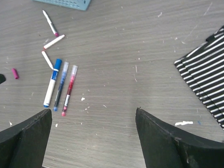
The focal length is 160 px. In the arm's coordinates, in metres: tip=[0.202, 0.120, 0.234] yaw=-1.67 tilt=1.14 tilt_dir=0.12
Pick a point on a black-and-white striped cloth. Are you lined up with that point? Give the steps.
Black-and-white striped cloth: pixel (207, 84)
Spot straight below the gripper: (138, 120)
Gap right in the image: about 0.133 m
Gap up in the image: about 0.064 m
Image right, in the arm's axes = (cos(yaw), sin(yaw)) = (cos(-1.67), sin(-1.67)) = (-0.099, -0.995)
Image up, in the arm's axes = (-sin(yaw), cos(yaw)) = (0.995, -0.099)
Move = gap right * image right + gap up * image up = 0.133 * (-0.099, -0.995) + 0.064 * (0.995, -0.099) = (0.051, -0.139) m
Target = tip + move = (0.202, 0.120) + (0.051, -0.139) = (0.253, -0.019) m
Distance to move = sqrt(0.051^2 + (-0.139)^2) = 0.148 m
Lined up (within 0.02 m)? 0.148 >= 0.02, so no
